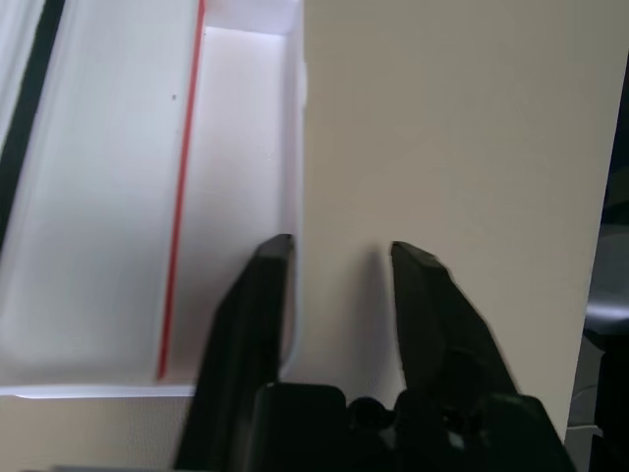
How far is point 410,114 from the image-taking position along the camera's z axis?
152 millimetres

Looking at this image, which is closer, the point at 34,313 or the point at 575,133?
the point at 34,313

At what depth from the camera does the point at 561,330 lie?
133mm

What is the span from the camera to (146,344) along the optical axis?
0.351ft

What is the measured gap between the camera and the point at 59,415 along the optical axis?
0.100 metres

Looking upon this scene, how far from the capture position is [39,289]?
10.6 cm

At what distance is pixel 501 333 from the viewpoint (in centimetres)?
12.9

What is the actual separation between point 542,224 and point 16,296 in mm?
174

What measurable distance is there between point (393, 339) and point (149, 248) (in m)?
0.080

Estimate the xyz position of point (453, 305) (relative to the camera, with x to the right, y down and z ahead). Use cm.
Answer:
(3.2, 1.5, 8.8)

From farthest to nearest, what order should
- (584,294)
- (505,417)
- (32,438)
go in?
1. (584,294)
2. (32,438)
3. (505,417)

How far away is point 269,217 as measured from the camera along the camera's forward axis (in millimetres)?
127

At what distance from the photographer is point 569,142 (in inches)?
6.42

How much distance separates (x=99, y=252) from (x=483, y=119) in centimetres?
14.9

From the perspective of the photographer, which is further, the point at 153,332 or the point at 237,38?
the point at 237,38

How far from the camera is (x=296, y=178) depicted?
0.425 feet

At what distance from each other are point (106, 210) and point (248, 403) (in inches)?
3.08

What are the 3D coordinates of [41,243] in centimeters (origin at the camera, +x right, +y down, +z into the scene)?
(-7.7, 0.2, 10.9)

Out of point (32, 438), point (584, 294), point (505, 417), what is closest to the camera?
point (505, 417)

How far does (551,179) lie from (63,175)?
0.573 ft

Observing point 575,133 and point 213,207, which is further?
point 575,133

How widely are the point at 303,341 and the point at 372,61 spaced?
0.373ft

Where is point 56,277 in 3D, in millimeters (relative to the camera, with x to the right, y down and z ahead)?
(-72, 11, 108)
